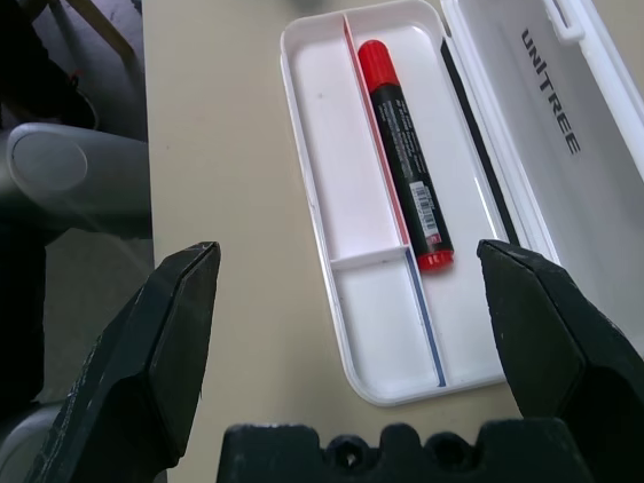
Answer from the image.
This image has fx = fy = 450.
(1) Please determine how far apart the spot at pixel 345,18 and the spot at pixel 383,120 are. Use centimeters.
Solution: 7.1 cm
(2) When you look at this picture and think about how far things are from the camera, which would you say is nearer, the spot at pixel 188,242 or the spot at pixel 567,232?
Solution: the spot at pixel 567,232
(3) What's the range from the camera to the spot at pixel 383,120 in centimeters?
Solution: 22.1 cm
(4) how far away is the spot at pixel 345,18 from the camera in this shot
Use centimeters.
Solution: 24.6 cm
